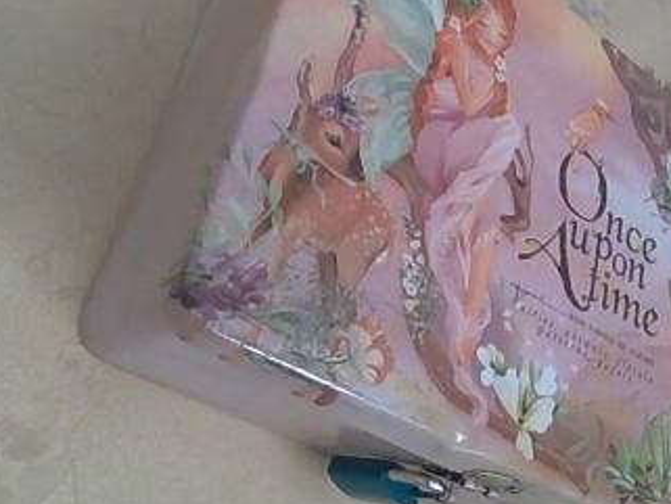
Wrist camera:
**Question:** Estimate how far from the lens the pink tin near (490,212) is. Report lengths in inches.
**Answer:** roughly 10.5in

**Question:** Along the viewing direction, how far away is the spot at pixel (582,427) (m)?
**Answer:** roughly 0.271m

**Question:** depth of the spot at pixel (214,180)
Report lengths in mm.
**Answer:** roughly 209mm

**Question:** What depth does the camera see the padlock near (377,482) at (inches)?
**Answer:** roughly 11.1in

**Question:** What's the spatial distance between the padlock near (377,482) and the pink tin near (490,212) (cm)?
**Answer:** roughly 9.9cm

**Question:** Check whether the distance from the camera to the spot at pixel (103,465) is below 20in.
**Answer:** yes

